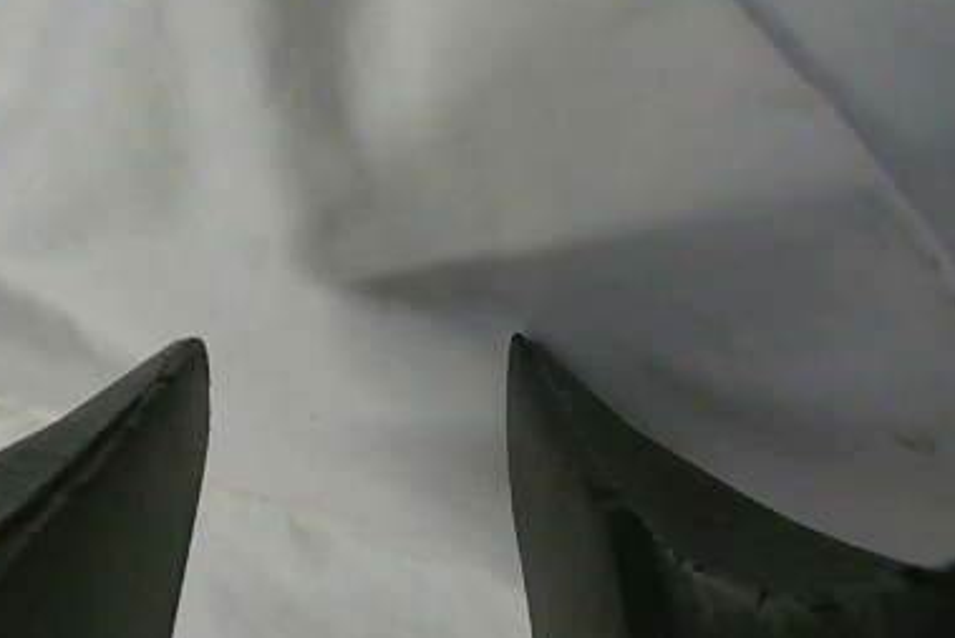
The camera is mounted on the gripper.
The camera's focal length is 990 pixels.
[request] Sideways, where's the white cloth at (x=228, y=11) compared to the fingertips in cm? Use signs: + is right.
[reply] -2
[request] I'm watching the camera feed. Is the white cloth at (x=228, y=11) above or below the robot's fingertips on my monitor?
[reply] above
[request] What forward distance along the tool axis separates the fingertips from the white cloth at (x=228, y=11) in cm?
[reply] 5
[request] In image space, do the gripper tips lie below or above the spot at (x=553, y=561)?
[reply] above
